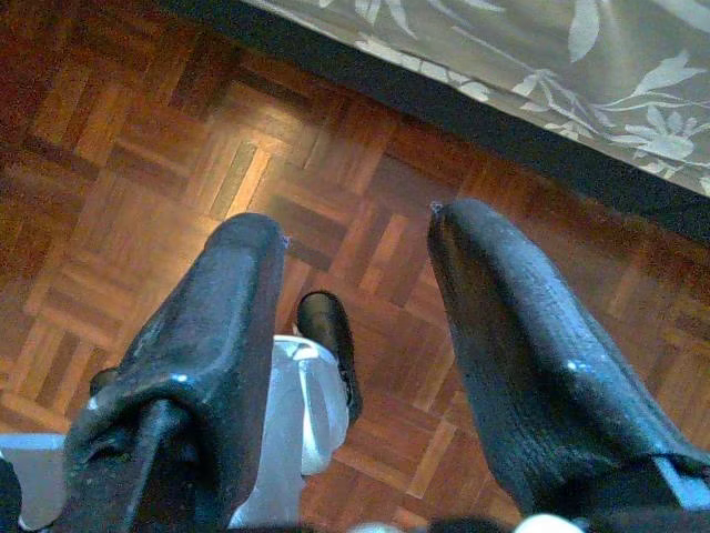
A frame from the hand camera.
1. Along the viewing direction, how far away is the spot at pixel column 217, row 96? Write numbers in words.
sixty-five centimetres
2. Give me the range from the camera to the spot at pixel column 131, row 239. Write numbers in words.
sixty-six centimetres
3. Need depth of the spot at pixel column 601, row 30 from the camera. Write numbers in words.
twenty-eight centimetres
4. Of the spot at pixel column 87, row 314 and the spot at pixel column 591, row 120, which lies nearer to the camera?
the spot at pixel column 591, row 120
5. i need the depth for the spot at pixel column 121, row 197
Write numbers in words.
sixty-six centimetres
